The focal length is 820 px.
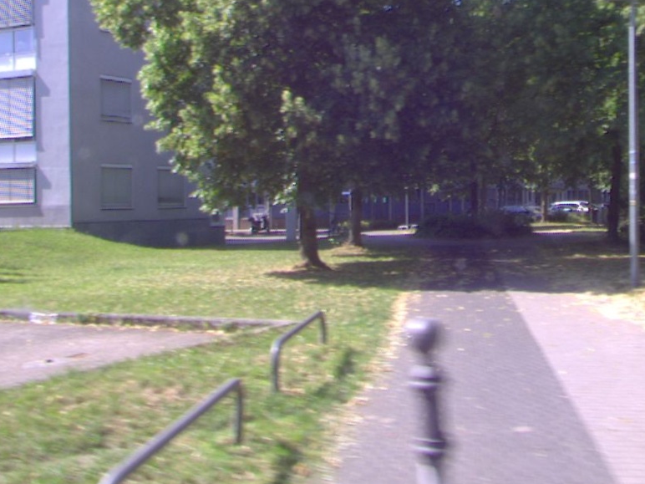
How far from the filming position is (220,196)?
16843mm

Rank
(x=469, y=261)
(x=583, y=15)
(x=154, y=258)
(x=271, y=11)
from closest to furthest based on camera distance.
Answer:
1. (x=271, y=11)
2. (x=583, y=15)
3. (x=469, y=261)
4. (x=154, y=258)

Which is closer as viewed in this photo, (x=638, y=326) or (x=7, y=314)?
(x=638, y=326)

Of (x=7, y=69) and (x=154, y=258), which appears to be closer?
(x=154, y=258)

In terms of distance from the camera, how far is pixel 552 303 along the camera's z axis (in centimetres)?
1155

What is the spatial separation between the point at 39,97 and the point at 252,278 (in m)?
17.2

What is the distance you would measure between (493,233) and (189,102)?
16.7 meters

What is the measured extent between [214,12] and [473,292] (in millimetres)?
6776

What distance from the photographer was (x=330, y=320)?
954cm

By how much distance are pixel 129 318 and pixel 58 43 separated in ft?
71.2

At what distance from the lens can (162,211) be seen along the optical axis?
32.8 metres

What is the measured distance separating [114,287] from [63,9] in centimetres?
1769

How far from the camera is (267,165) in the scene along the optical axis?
15.4 meters

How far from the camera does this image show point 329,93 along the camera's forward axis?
15.0 meters

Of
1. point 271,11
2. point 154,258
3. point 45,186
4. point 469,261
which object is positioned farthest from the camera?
point 45,186

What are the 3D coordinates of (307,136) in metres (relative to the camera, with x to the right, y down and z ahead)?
(-0.23, -1.77, 14.37)

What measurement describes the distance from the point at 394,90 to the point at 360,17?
1.82 m

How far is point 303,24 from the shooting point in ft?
50.6

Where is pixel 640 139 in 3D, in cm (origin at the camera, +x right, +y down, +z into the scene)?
(564, -175, 1388)

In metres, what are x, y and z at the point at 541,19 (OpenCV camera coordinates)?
(4.12, -4.01, 14.80)

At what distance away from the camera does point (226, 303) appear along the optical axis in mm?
11713

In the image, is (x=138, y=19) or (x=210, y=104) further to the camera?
(x=210, y=104)

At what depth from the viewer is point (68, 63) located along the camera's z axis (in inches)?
1157
